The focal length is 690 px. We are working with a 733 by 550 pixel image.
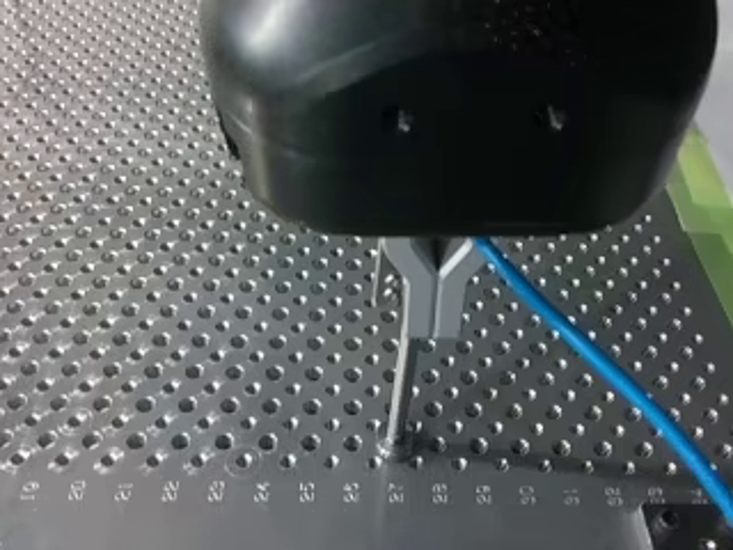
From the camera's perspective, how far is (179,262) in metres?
0.41

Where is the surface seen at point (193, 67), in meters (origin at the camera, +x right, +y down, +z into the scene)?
(-0.135, -0.162, 0.554)

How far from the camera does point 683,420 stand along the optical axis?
345 millimetres

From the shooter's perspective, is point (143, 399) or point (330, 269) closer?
point (143, 399)

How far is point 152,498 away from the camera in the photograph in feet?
0.99

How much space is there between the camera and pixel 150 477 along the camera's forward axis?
0.31 meters

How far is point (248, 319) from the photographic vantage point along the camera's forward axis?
0.38 m

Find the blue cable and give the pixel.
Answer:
(598, 370)

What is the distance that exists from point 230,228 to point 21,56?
0.868 feet

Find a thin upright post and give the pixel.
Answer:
(402, 390)

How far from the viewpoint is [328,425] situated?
1.099ft

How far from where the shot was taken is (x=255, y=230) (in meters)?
0.43

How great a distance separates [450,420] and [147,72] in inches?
14.70

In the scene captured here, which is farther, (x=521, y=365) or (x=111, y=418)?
(x=521, y=365)

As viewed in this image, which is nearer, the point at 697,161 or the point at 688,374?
the point at 688,374

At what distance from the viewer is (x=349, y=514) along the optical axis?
11.90 inches

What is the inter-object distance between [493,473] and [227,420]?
128 mm

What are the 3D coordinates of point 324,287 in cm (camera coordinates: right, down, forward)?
(-2.4, 0.7, 39.9)

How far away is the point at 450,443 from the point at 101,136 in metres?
0.32
